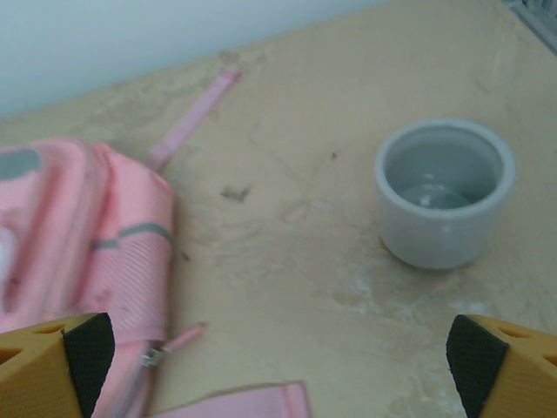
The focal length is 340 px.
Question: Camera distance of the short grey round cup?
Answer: The depth is 25.5 cm.

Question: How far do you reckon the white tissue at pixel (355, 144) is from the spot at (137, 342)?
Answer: I don't see a white tissue.

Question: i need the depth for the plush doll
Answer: No plush doll in view, so I can't say.

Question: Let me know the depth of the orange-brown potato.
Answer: No orange-brown potato in view, so I can't say.

